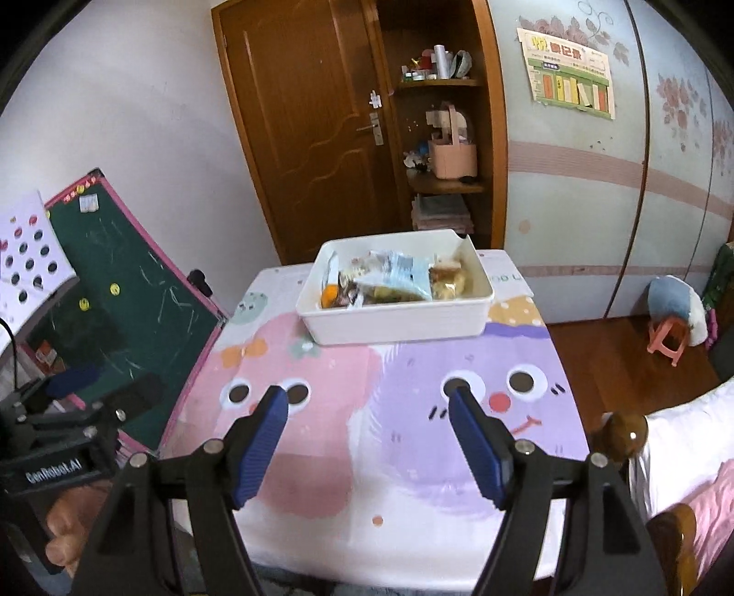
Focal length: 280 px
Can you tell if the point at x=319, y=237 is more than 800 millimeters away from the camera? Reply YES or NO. YES
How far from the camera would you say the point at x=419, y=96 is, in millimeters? 1104 millimeters
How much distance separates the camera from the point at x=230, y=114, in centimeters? 117.1 centimeters
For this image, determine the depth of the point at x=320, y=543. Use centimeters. 24.4 centimeters
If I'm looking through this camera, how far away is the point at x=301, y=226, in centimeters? 172.0 centimeters
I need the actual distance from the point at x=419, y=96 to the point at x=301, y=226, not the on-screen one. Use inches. 42.7 inches
